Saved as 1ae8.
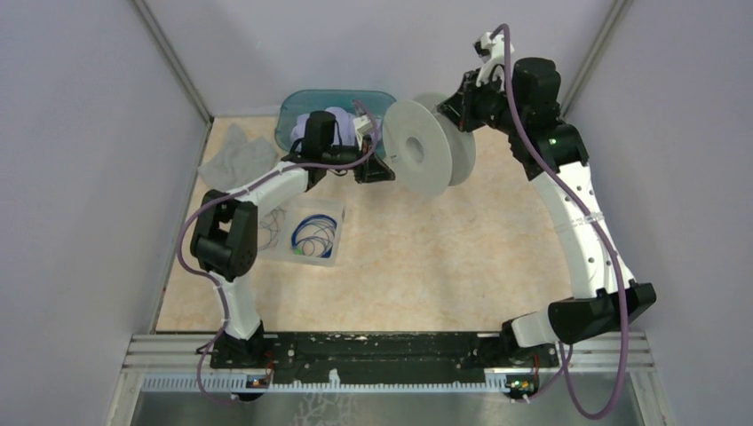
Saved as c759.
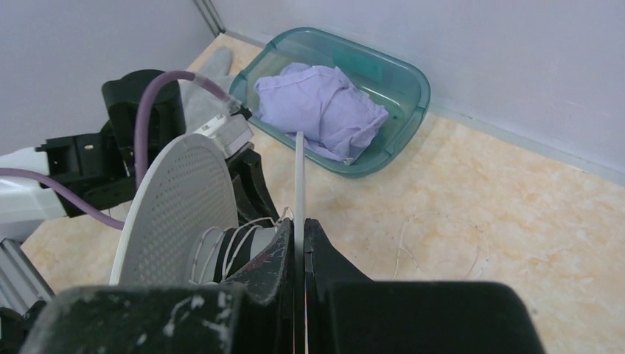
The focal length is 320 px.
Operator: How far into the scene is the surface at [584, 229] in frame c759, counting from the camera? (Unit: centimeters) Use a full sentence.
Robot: The z-distance from the camera to the surface at [584, 229] in frame c759 is 47.3 centimeters.
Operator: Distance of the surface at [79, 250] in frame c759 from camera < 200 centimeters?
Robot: Yes
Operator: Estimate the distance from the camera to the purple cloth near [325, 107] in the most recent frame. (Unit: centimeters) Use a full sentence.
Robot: The range from the camera to the purple cloth near [325, 107] in the most recent frame is 56.8 centimeters.
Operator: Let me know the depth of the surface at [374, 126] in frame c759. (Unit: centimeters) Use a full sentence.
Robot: The surface at [374, 126] in frame c759 is at a depth of 54.9 centimeters.
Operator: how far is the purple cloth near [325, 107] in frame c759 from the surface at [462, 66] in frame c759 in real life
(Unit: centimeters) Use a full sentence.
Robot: The actual distance between the surface at [462, 66] in frame c759 and the purple cloth near [325, 107] in frame c759 is close to 24.2 centimeters.
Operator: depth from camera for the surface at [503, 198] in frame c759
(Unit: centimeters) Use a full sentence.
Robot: From the look of it, the surface at [503, 198] in frame c759 is 51.8 centimeters from the camera.
